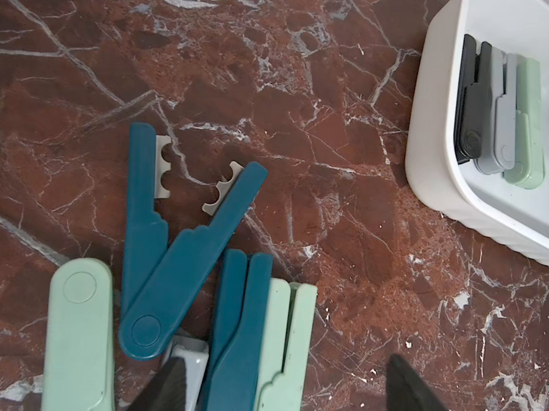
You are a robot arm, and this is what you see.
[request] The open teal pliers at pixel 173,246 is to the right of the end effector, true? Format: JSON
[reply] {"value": false}
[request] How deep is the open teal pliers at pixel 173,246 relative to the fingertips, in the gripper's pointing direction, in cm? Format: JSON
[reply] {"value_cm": 11.1}
